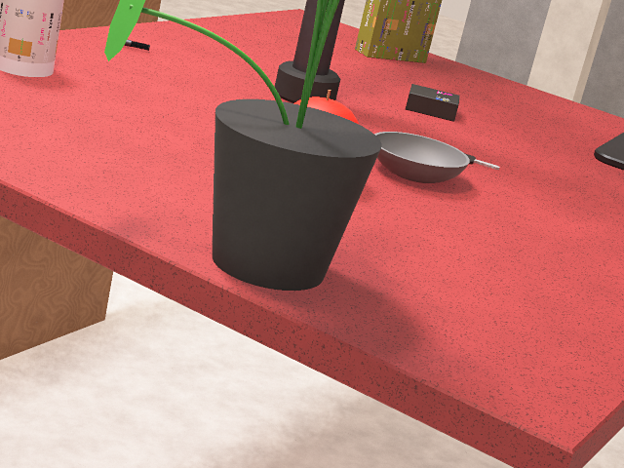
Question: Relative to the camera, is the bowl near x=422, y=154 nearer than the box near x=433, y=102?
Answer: Yep

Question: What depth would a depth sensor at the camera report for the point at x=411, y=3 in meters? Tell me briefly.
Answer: About 1.73 m from the camera.

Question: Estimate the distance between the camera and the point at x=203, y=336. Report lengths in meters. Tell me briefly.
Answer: About 2.34 m.

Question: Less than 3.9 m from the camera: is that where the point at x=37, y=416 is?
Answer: Yep

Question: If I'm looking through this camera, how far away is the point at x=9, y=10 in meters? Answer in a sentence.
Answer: Its depth is about 1.28 m.

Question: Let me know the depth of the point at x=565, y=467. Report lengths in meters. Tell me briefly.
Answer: Roughly 0.80 m from the viewpoint.

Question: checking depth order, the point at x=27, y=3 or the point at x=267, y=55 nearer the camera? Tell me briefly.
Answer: The point at x=27, y=3, it seems.

